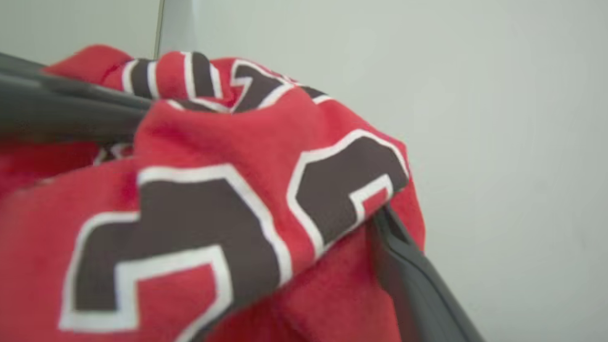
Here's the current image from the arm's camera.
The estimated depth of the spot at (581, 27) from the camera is 448 mm.
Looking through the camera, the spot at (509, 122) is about 529 mm away.
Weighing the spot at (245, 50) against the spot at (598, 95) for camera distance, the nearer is the spot at (598, 95).
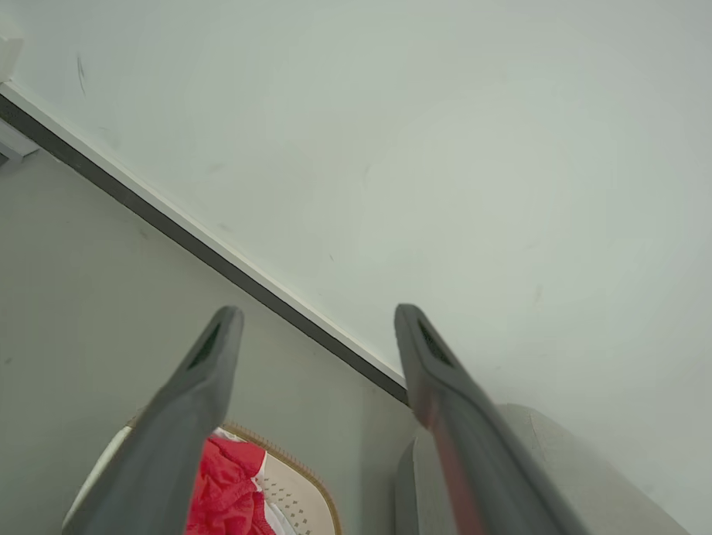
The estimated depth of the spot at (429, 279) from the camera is 797 mm.
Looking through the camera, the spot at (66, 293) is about 525 mm away.
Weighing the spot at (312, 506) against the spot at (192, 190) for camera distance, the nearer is the spot at (312, 506).
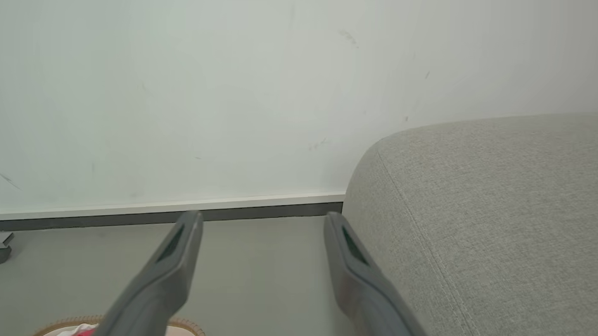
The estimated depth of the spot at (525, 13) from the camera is 615 mm.
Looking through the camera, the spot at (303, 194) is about 802 mm away.
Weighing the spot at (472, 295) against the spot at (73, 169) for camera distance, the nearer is the spot at (472, 295).
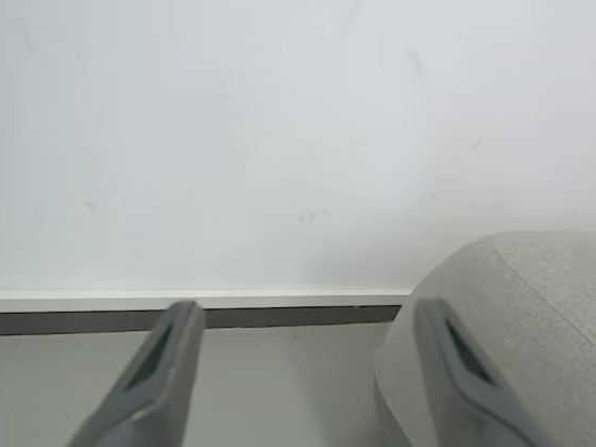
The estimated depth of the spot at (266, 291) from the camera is 789 mm.
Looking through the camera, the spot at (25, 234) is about 602 mm away.
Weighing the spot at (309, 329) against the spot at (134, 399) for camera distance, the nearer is the spot at (134, 399).
